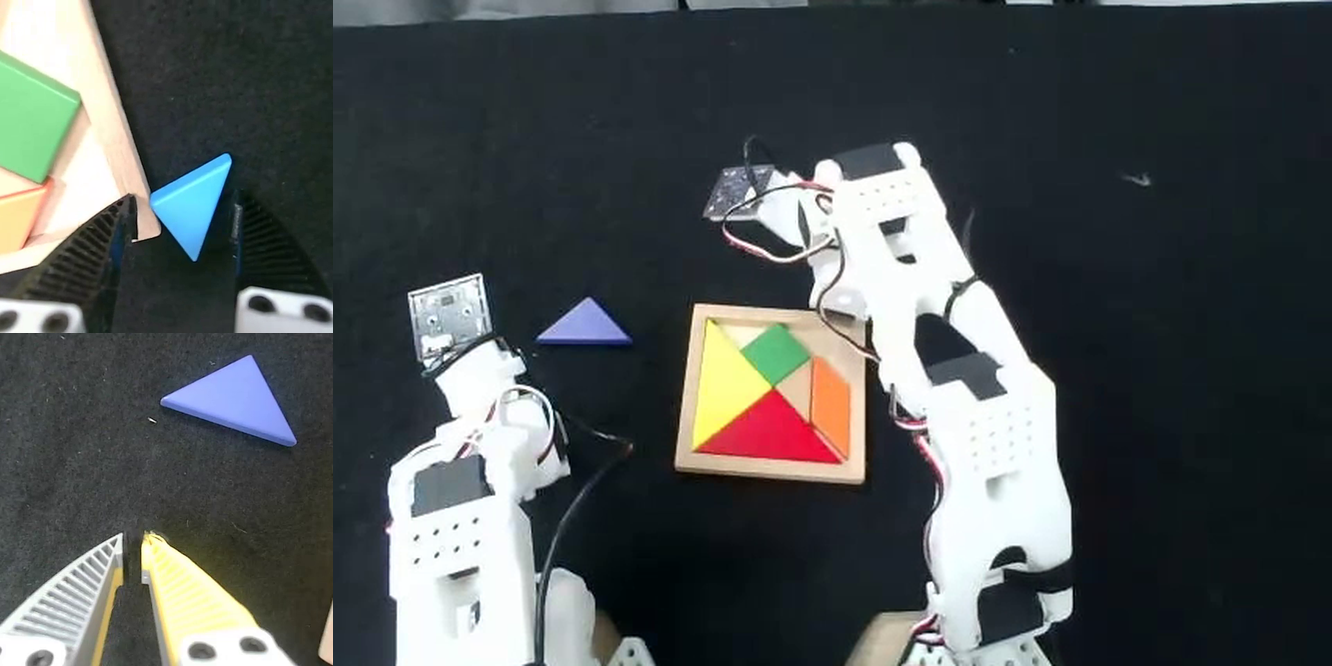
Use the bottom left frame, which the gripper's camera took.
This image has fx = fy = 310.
[request] distance the spot at pixel column 11, row 528 and the purple-blue triangle located at column 237, row 399
Roughly is fine.
[reply] 12 centimetres
[request] So how far away from us is the purple-blue triangle located at column 237, row 399 in this picture? Roughly is fine.
[reply] 15 centimetres
[request] How much distance separates the camera from the spot at pixel column 145, row 400? Roughly is fine.
[reply] 15 centimetres
